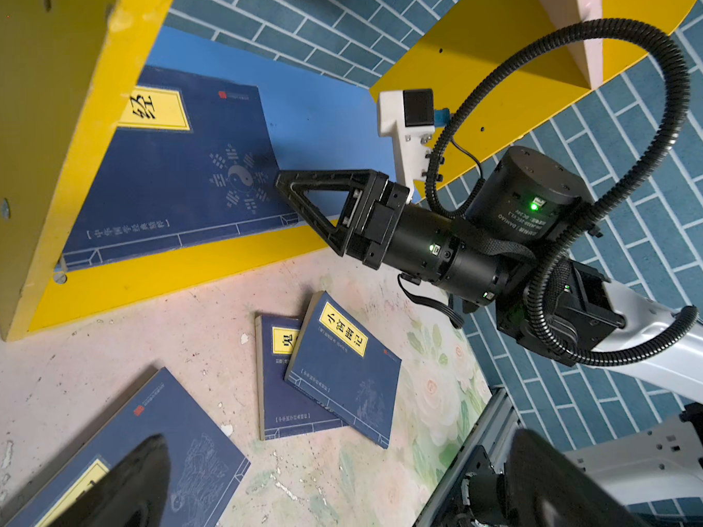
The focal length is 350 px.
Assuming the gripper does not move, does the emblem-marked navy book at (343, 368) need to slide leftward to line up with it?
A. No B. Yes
B
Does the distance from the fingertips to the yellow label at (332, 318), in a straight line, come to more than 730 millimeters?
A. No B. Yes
A
